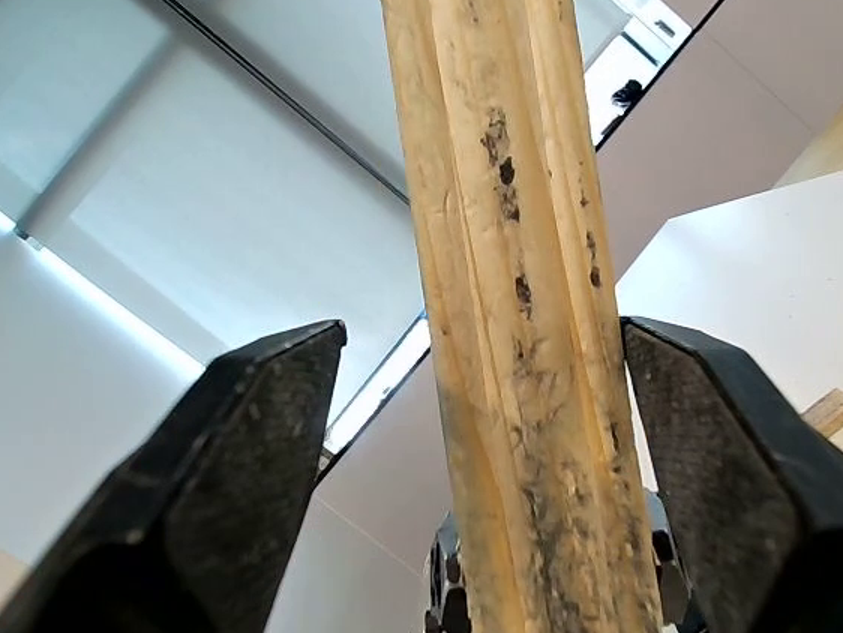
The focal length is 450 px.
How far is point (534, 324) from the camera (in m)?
0.089
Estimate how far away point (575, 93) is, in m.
0.098
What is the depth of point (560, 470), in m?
0.085
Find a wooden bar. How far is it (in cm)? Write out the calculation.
Position in the image: (480, 20)
Opposite edges: (429, 313), (612, 286)
Apparent size = √((612 − 429)² + (313 − 286)²) = 185 px
Actual size ≈ 3.8 cm
Depth = focal length × actual size / apparent size = 450 × 3.8 / 185 = 9.2 cm
